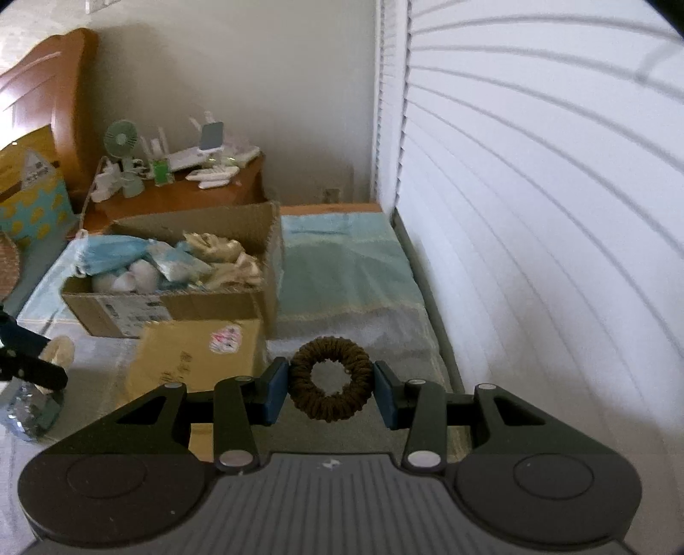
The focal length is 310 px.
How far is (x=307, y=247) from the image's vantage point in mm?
389

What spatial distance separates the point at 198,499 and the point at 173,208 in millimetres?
710

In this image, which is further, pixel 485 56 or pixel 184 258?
pixel 184 258

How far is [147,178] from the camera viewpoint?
789 millimetres

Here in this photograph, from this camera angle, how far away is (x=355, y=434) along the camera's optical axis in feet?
0.698

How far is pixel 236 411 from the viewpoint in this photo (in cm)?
7.6

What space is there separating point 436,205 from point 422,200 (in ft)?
0.163

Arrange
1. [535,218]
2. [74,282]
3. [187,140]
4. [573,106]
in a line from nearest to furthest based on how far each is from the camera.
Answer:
[573,106] → [535,218] → [74,282] → [187,140]

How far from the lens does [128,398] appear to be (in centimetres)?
17.2

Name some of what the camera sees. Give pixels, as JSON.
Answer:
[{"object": "brown hair tie", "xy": [330, 378]}]

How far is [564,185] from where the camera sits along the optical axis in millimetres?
119

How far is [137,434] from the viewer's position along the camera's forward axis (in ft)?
0.189

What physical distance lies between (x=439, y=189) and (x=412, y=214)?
0.332ft

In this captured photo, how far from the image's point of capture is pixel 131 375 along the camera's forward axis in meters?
0.186

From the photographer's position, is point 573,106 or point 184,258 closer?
point 573,106

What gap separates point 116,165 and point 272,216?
0.743 m

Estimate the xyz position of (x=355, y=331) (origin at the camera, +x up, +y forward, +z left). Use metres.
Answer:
(-0.035, 0.284, -0.023)

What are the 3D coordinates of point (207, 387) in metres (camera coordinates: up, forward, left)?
(-0.058, 0.180, 0.076)
